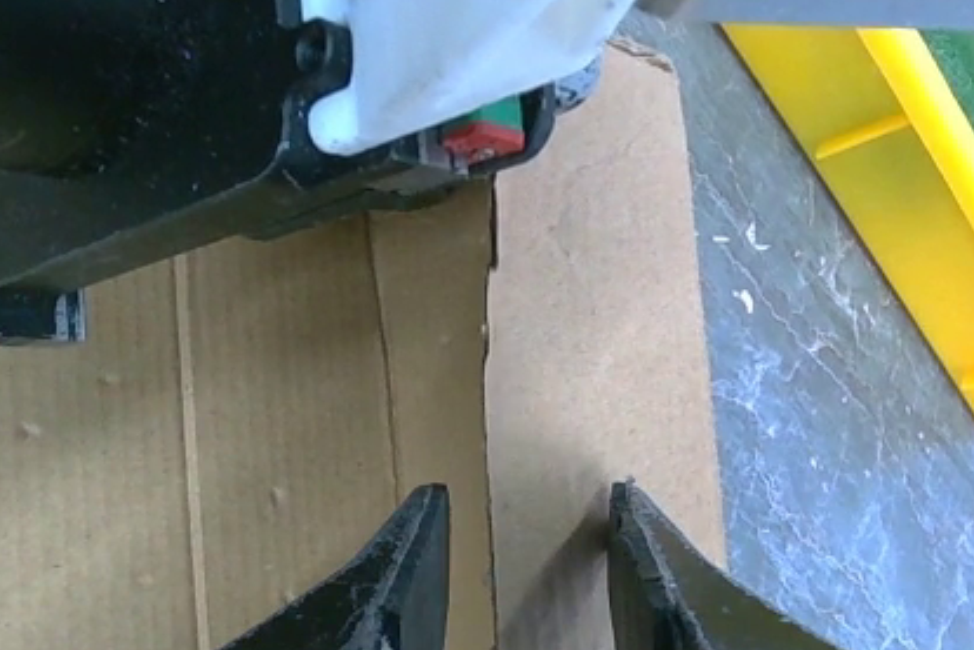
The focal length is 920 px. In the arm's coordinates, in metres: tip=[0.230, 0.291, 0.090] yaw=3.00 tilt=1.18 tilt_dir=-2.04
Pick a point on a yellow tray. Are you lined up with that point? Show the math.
Yellow tray: at (864, 97)
Spot straight below the gripper: (525, 512)
Offset right in the picture: about 0.174 m
Offset up in the picture: about 0.147 m
Picture right, in the arm's axes = (cos(yaw), sin(yaw)) = (cos(3.00), sin(3.00)) = (-0.990, 0.141)
Picture up, in the arm's axes = (-sin(yaw), cos(yaw)) = (-0.141, -0.990)
Move = offset right * picture right + offset up * picture up = 0.174 * (-0.990, 0.141) + 0.147 * (-0.141, -0.990) = (-0.193, -0.121) m
Target = tip + move = (0.230, 0.291) + (-0.193, -0.121) = (0.037, 0.170) m
Distance to move = sqrt((-0.193)^2 + (-0.121)^2) = 0.228 m
Lined up (within 0.02 m)? 0.228 >= 0.02, so no
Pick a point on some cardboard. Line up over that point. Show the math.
Cardboard: at (102, 505)
Spot straight below the gripper: (525, 512)
Offset right in the picture: about -0.046 m
Offset up in the picture: about 0.005 m
Picture right, in the arm's axes = (cos(yaw), sin(yaw)) = (cos(3.00), sin(3.00)) = (-0.990, 0.141)
Picture up, in the arm's axes = (-sin(yaw), cos(yaw)) = (-0.141, -0.990)
Move = offset right * picture right + offset up * picture up = -0.046 * (-0.990, 0.141) + 0.005 * (-0.141, -0.990) = (0.045, -0.011) m
Target = tip + move = (0.230, 0.291) + (0.045, -0.011) = (0.275, 0.280) m
Distance to move = sqrt(0.045^2 + (-0.011)^2) = 0.046 m
Lined up before the move (within 0.02 m)? 0.046 >= 0.02, so no
